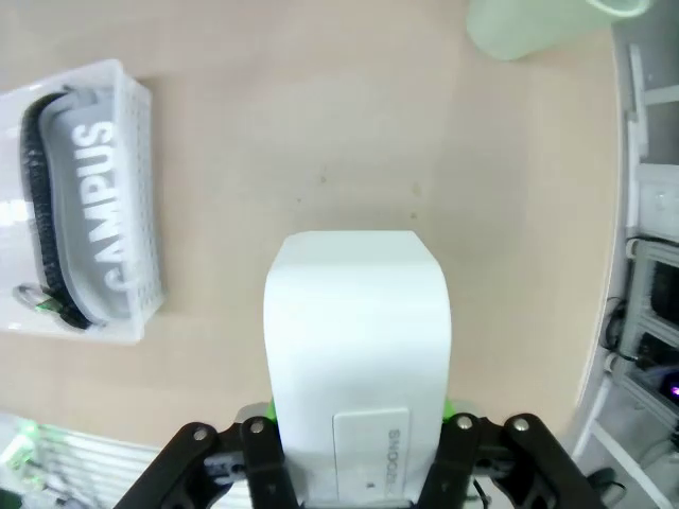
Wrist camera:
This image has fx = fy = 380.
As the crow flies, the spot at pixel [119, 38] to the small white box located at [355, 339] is 35.2 cm.
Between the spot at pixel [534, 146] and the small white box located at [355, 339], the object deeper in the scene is the spot at pixel [534, 146].
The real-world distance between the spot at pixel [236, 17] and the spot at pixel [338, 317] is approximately 29.4 cm.
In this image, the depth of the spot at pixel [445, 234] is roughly 32.1 cm.
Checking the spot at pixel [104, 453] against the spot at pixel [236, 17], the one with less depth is the spot at pixel [236, 17].
